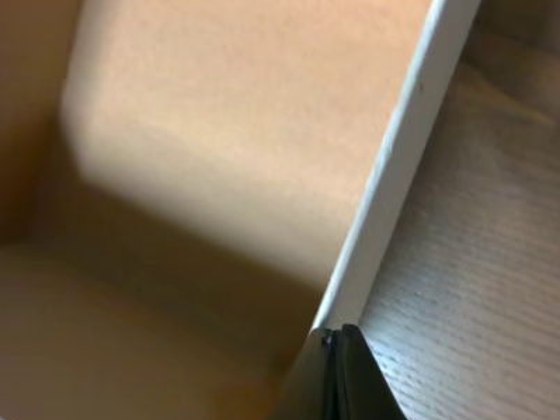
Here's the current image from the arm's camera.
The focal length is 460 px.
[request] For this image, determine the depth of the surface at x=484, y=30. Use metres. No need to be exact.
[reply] 0.17m
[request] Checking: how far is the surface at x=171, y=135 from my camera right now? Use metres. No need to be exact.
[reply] 0.22m
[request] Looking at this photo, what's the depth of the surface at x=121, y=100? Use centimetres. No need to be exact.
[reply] 23cm
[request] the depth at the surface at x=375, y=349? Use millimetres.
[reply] 199mm
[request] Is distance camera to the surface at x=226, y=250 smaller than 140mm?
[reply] no
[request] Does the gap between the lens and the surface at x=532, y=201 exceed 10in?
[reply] no
